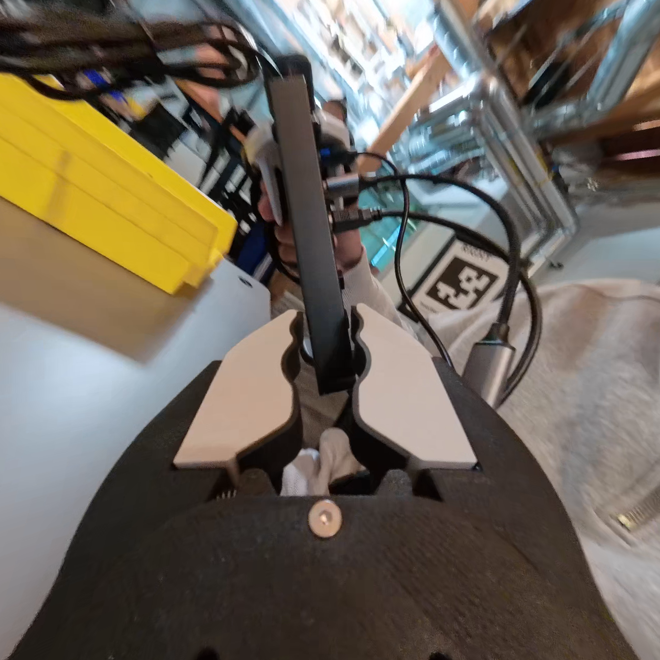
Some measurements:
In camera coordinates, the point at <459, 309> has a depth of 32 inches.
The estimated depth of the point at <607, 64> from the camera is 62 inches.
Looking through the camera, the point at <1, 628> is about 3 inches away.
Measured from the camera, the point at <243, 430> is 3 inches away.
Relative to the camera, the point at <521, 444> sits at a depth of 3 inches.
